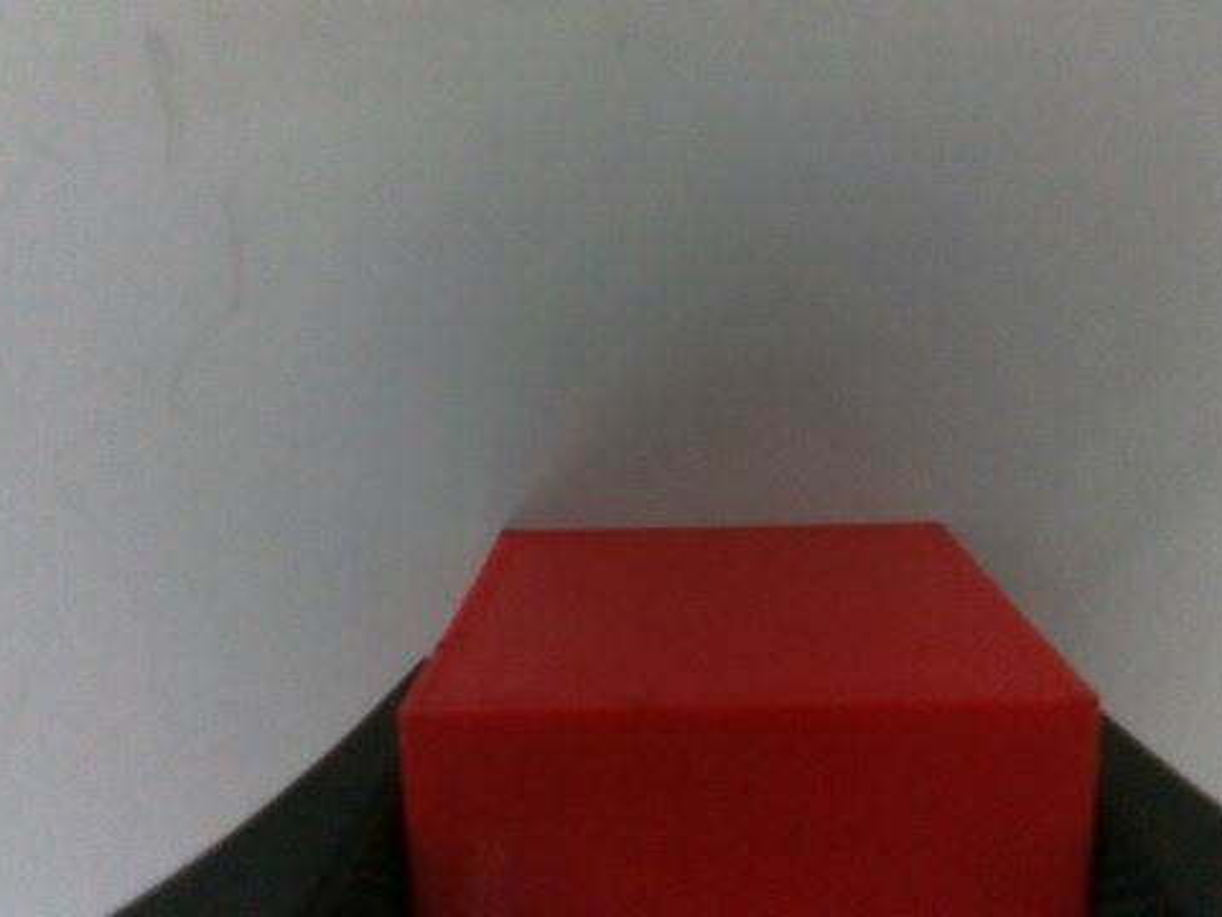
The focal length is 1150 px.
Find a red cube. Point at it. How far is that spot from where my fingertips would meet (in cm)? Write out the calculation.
Where the fingertips would meet: at (721, 774), depth ≈ 11.9 cm
Red cube: at (749, 722), depth ≈ 8.8 cm
Forward = object depth − fingertip depth = 8.8 − 11.9 = -3.1 cm
Right of the fingertips ≈ 0.0 cm
Down from the fingertips ≈ -1.2 cm
Straight-line distance = √(forward² + right² + down²) = √((-3.1)² + 0.0² + (-1.2)²) = 3.3 cm
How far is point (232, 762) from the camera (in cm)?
13.3
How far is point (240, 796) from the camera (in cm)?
13.4
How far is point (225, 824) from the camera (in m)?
0.135
